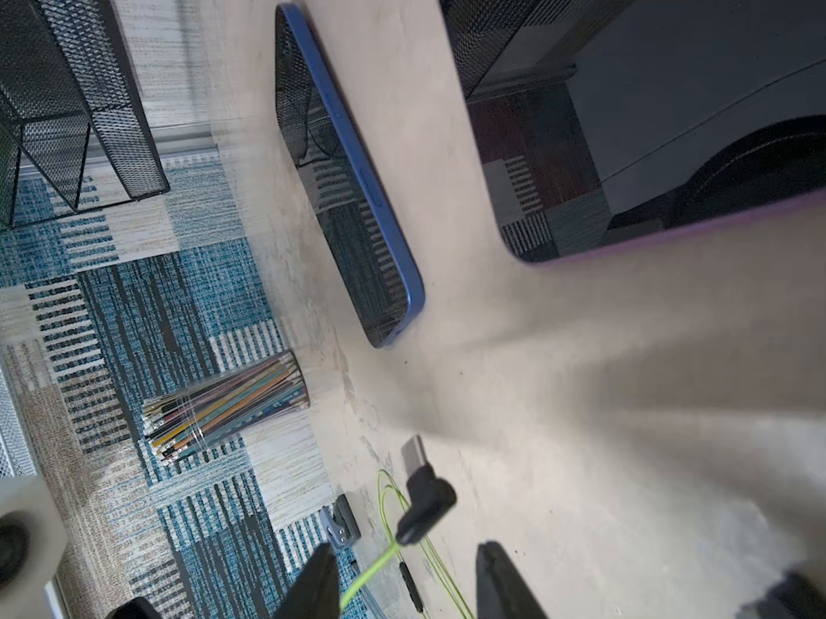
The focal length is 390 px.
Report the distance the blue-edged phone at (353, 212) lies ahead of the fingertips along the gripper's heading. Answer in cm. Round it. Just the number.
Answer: 13
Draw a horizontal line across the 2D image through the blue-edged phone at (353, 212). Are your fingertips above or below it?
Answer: Below
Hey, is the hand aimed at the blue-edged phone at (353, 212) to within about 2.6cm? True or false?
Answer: False
